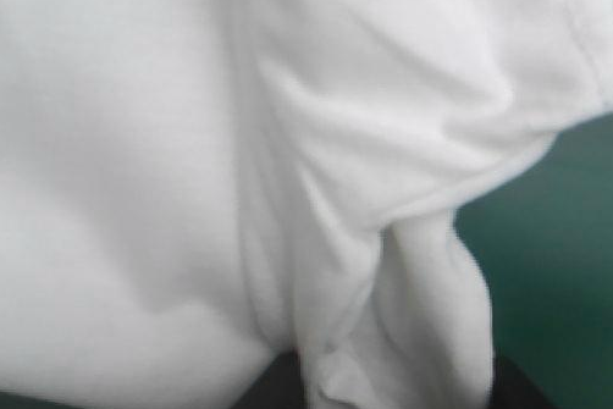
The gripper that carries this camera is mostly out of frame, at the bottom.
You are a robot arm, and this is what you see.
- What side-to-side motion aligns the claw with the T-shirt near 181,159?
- 37 mm left
